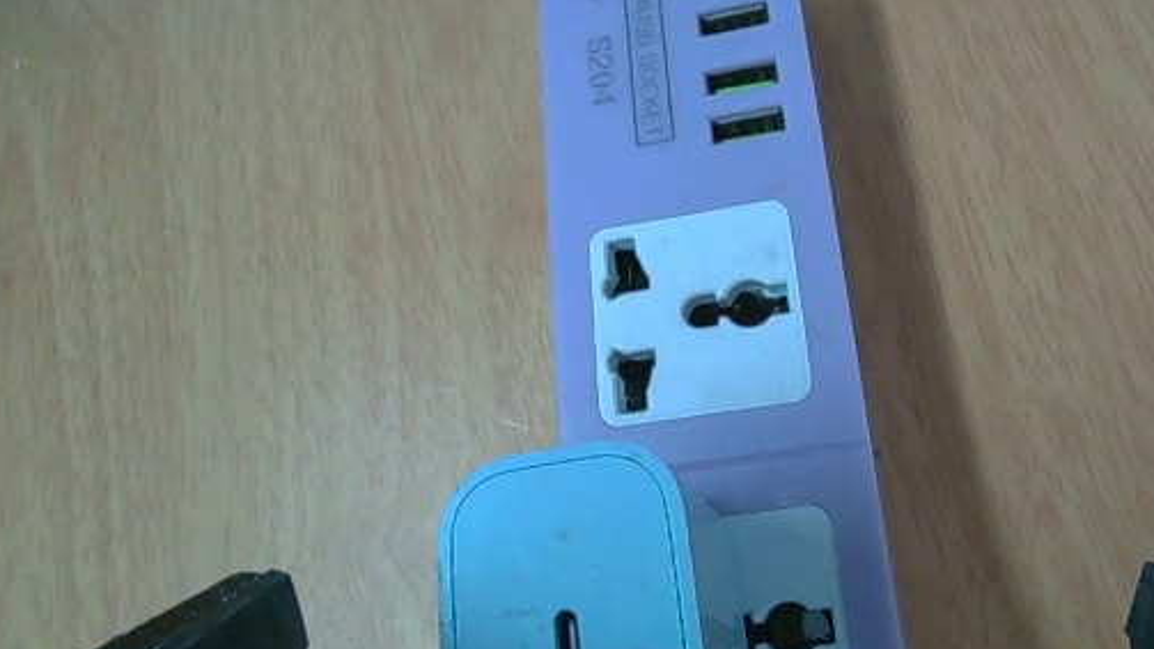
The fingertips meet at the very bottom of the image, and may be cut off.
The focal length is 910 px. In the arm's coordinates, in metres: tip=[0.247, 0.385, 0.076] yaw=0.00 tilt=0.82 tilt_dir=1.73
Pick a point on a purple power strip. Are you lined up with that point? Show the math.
Purple power strip: at (634, 157)
Where the gripper would land if lowered vertically: (712, 620)
Offset right in the picture ~ -0.019 m
Offset up in the picture ~ 0.076 m
Picture right, in the arm's axes = (cos(yaw), sin(yaw)) = (cos(0.00), sin(0.00)) = (1.000, 0.000)
Picture up, in the arm's axes = (-sin(yaw), cos(yaw)) = (0.000, 1.000)
Move = offset right * picture right + offset up * picture up = -0.019 * (1.000, 0.000) + 0.076 * (0.000, 1.000) = (-0.019, 0.076) m
New position = tip + move = (0.247, 0.385) + (-0.019, 0.076) = (0.228, 0.461) m
Distance to move = sqrt((-0.019)**2 + 0.076**2) = 0.078 m
Lined up (within 0.02 m)? 0.078 >= 0.02, so no
